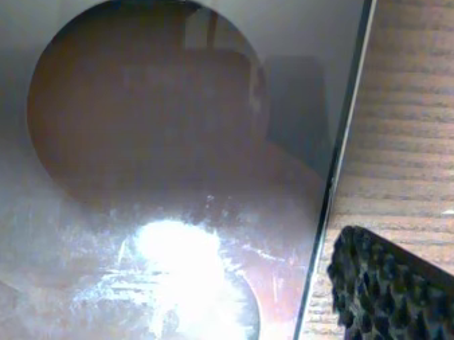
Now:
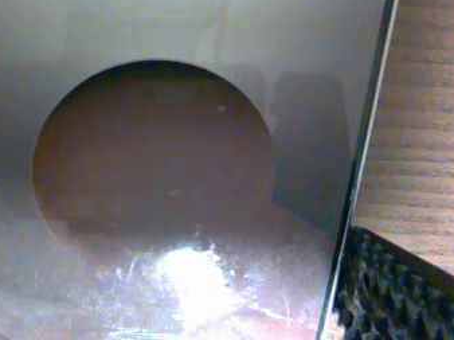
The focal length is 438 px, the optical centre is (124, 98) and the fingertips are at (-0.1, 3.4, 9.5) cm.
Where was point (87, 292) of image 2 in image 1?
[82, 234]
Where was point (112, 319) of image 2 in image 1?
[106, 261]
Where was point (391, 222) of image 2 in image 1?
[380, 168]
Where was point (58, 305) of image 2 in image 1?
[53, 248]
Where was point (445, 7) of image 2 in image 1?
out of view
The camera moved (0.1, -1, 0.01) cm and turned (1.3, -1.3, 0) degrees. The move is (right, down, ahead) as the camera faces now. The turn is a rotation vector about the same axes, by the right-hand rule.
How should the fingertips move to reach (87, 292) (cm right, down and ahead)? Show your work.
In image 1: (82, 234)
Lens distortion: small
Without the rotation = (82, 234) rotated by (-1.3, 1.3, 0) degrees = (92, 245)
Parallax in y = 245 - 292 = -47 px
Pixels from centre = 245 - 98 = 147 px
Depth = (focal length * move down - pixels from centre * move ahead) / parallax = (438 * (-1) - 147 * 0.01) / (-47) = (-438 - 1.47) / (-47) = -439.47 / (-47) = 9.4 cm
Right of the camera = (x - centre x) * depth / focal length = (87 - 124) * 9.4 / 438 = -0.8 cm
Down from the camera = (y - centre y) * depth / focal length = (292 - 98) * 9.4 / 438 = 4.2 cm
Offset = (right, down, depth) - fingertips = (-0.8, 4.2, 9.4) - (-0.1, 3.4, 9.5) = (-0.7, 0.8, -0.1) cm
If I closed now, would that point be between the fingertips? yes
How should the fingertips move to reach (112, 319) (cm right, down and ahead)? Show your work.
In image 1: (106, 261)
Lens distortion: small
Without the rotation = (106, 261) rotated by (-1.3, 1.3, 0) degrees = (116, 272)
Parallax in y = 272 - 319 = -47 px
Pixels from centre = 272 - 98 = 174 px
Depth = (focal length * move down - pixels from centre * move ahead) / parallax = (438 * (-1) - 174 * 0.01) / (-47) = (-438 - 1.74) / (-47) = -439.74 / (-47) = 9.4 cm
Right of the camera = (x - centre x) * depth / focal length = (112 - 124) * 9.4 / 438 = -0.3 cm
Down from the camera = (y - centre y) * depth / focal length = (319 - 98) * 9.4 / 438 = 4.7 cm
Offset = (right, down, depth) - fingertips = (-0.3, 4.7, 9.4) - (-0.1, 3.4, 9.5) = (-0.2, 1.3, -0.1) cm
If I closed now, would that point be between the fingertips? maybe
